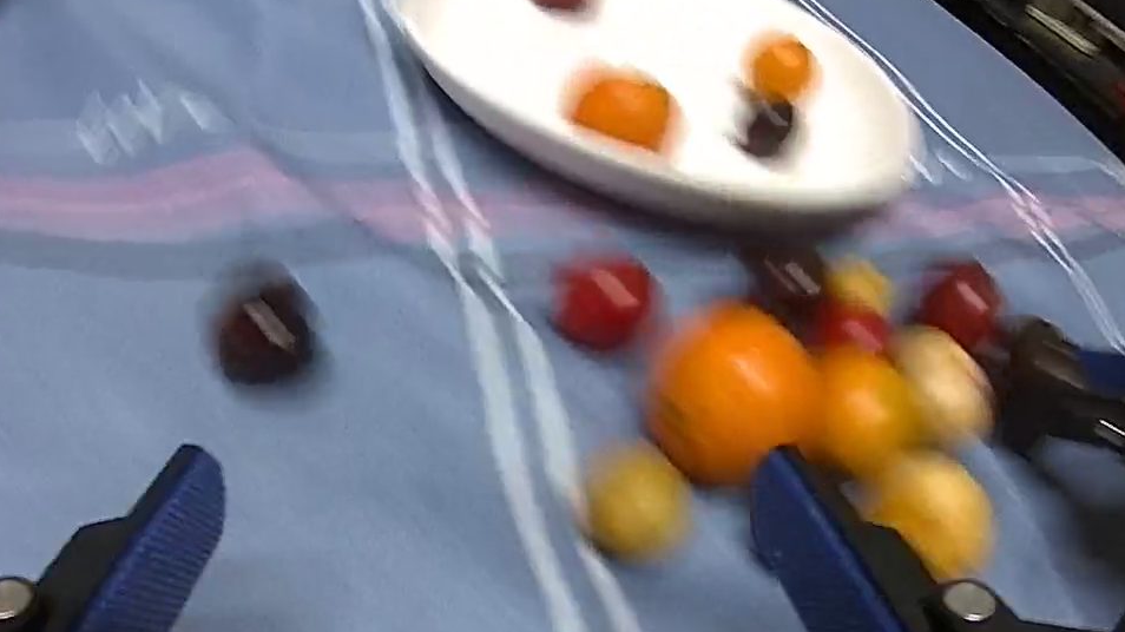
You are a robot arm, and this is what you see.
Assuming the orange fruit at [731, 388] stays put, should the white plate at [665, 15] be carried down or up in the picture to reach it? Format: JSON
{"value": "down"}
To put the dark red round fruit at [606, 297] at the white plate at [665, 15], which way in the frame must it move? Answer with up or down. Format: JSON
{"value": "up"}
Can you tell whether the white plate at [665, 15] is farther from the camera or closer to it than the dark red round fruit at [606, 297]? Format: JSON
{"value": "farther"}
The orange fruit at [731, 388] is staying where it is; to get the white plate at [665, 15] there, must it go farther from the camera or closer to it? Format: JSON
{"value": "closer"}
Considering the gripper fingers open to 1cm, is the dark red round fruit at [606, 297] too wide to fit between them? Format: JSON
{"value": true}
